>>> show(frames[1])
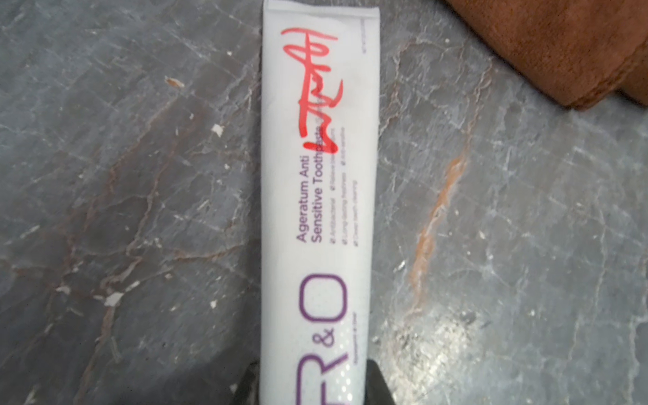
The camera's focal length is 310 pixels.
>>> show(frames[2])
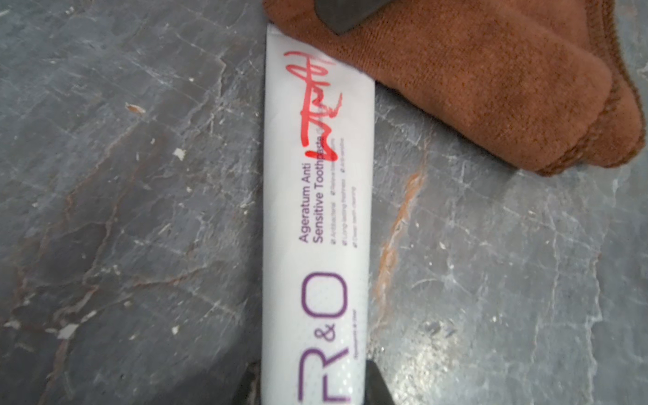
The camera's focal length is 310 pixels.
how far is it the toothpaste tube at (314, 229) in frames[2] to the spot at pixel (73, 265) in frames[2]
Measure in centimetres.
7.8
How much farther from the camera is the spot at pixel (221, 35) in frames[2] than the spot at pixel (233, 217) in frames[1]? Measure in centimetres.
2.8
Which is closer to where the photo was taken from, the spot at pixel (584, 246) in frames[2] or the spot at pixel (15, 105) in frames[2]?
spot at pixel (15, 105) in frames[2]
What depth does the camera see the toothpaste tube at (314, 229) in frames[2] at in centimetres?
9.4
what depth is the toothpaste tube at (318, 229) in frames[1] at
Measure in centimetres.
9.2
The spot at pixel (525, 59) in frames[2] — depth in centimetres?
11.6
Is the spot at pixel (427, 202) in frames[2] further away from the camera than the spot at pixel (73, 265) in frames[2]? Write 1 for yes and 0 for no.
1
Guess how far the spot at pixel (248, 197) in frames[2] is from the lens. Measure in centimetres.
11.3
